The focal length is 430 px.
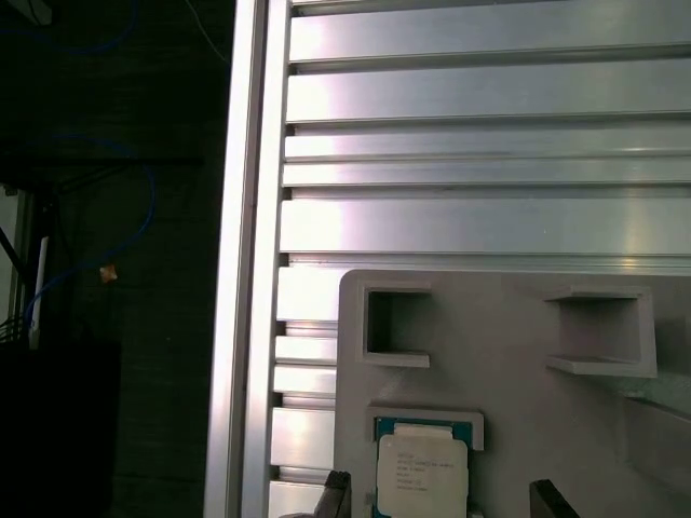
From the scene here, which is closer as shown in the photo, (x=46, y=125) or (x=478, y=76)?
(x=478, y=76)

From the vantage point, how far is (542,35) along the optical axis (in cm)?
24.2

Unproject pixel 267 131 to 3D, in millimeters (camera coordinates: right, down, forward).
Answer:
(-45, -77, 245)

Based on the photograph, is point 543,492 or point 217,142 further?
point 217,142

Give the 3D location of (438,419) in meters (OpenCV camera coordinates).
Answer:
(0.047, 0.078, 0.215)

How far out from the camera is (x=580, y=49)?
0.787 feet

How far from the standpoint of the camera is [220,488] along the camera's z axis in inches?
9.11

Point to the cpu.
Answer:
(421,475)

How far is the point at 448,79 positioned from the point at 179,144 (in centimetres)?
98.6

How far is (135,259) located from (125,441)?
0.449 metres

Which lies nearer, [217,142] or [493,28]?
[493,28]

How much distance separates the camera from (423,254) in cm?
23.6

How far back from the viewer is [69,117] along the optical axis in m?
1.105

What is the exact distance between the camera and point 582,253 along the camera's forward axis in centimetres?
23.5

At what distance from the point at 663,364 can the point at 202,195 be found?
39.91 inches

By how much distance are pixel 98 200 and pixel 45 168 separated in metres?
0.172

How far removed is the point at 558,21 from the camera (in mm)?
242

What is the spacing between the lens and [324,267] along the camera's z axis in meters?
0.244
